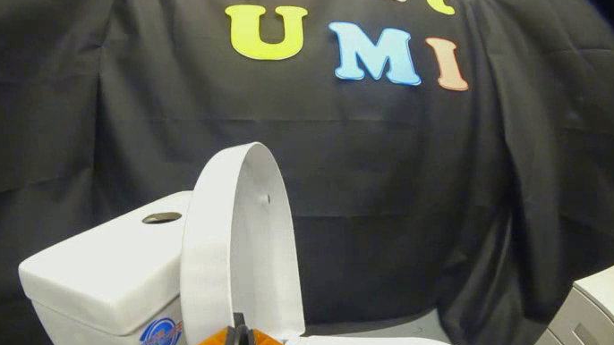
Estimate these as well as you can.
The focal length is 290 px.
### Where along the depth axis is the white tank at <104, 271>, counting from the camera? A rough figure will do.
~16 cm.

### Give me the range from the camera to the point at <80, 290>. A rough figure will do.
~14 cm.

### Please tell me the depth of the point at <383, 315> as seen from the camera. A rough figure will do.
~115 cm.

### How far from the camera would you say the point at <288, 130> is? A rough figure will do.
~110 cm.

